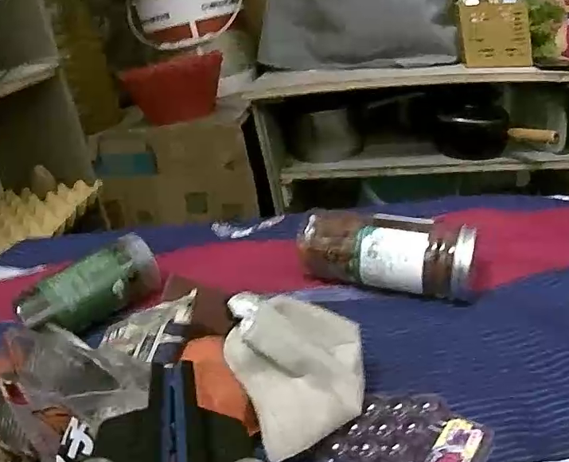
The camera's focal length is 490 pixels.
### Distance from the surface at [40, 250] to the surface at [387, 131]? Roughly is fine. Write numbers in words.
Eighty-nine centimetres.

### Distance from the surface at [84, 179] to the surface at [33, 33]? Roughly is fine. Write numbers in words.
Thirty-four centimetres.

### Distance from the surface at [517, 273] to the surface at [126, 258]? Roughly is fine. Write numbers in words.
Thirty-four centimetres.

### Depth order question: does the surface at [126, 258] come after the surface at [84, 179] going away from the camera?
No.

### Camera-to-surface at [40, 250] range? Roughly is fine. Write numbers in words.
Fifty-three centimetres.

